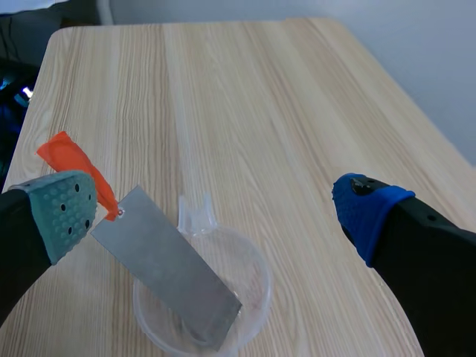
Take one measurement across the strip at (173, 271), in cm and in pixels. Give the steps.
True size ≈ 4.2 cm
Edges: (152, 292), (195, 250)
Size in pixels = √((195 - 152)² + (292 - 250)²) = 60 px
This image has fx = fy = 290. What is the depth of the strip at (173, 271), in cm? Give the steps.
Depth = focal length · true size / size in pixels = 290 · 4.2 / 60 = 20.3 cm
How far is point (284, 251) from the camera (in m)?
0.310
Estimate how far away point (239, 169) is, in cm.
37.3
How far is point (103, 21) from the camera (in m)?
0.866
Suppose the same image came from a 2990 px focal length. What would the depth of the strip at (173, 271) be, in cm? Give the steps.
Depth = focal length · true size / size in pixels = 2990 · 4.2 / 60 = 209.3 cm
